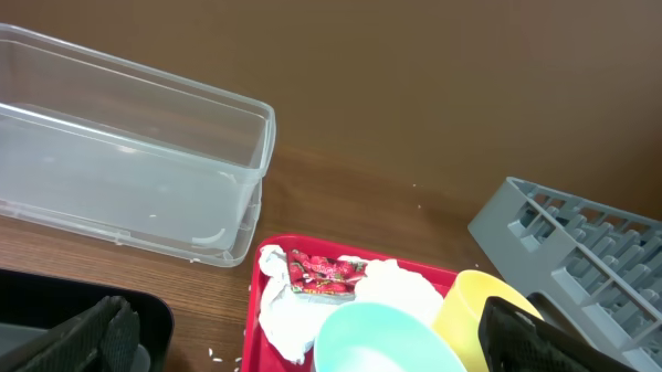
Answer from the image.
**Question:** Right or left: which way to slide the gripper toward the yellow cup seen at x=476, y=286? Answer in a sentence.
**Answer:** Relative to the end effector, the yellow cup seen at x=476, y=286 falls on the right.

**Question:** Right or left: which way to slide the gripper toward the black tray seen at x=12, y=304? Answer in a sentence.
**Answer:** Relative to the end effector, the black tray seen at x=12, y=304 falls on the left.

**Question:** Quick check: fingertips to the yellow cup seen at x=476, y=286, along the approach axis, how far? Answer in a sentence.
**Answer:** Along where the gripper points, the separation between its tips and the yellow cup seen at x=476, y=286 is 6.9 inches.

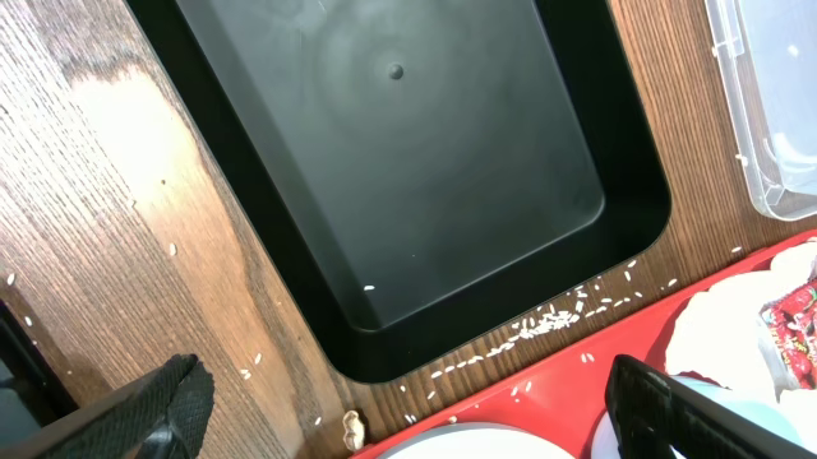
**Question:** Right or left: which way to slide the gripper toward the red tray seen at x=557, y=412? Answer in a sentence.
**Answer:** Relative to the end effector, the red tray seen at x=557, y=412 falls on the right.

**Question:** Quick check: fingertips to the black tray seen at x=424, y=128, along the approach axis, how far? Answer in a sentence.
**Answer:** Along where the gripper points, the separation between its tips and the black tray seen at x=424, y=128 is 6.0 inches.

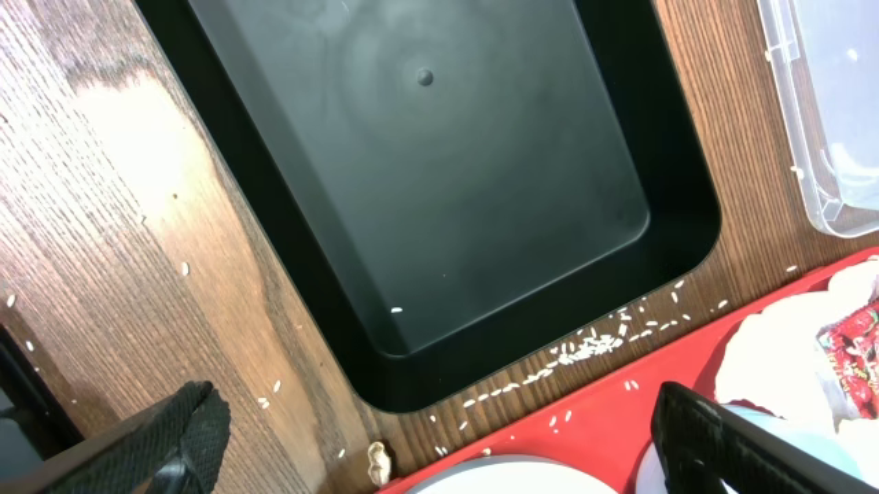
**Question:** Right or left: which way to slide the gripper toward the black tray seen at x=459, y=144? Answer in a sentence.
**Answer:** Relative to the end effector, the black tray seen at x=459, y=144 falls on the right.

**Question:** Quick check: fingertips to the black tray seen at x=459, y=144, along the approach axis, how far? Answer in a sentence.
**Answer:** Along where the gripper points, the separation between its tips and the black tray seen at x=459, y=144 is 6.0 inches.

